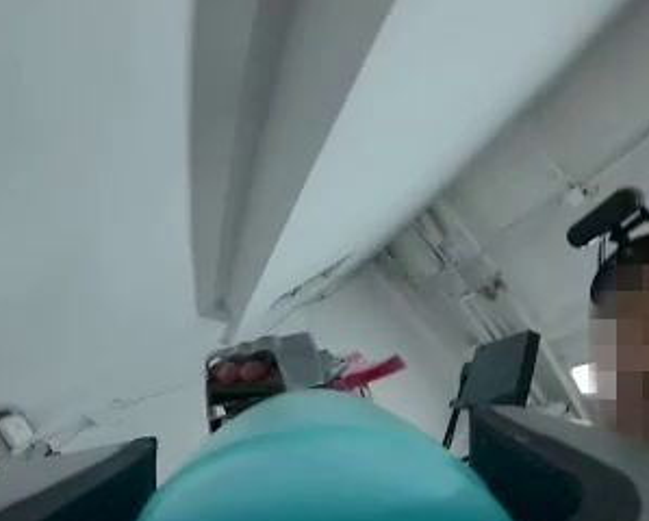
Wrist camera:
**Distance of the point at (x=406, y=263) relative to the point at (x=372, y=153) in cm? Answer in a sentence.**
The real-world distance between the point at (x=372, y=153) and the point at (x=406, y=263) is approximately 222.9 centimetres.

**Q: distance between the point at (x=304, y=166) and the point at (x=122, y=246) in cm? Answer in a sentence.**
Measured point to point, the point at (x=304, y=166) and the point at (x=122, y=246) are 46.6 centimetres apart.

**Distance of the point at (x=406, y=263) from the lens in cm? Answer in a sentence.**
From the viewpoint of this photo, the point at (x=406, y=263) is 280.6 centimetres away.

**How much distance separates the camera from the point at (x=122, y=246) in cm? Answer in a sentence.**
Seen from the camera, the point at (x=122, y=246) lies at a depth of 68.0 centimetres.

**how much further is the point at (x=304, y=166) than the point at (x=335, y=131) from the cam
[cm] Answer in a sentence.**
The additional distance from the camera to the point at (x=304, y=166), beyond the point at (x=335, y=131), is 8.6 centimetres.

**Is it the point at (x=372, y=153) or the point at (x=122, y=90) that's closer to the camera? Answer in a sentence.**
For the point at (x=372, y=153) versus the point at (x=122, y=90), closer to the camera is the point at (x=122, y=90).

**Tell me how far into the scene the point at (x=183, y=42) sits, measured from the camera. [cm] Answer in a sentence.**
The point at (x=183, y=42) lies at roughly 36.5 centimetres from the camera.

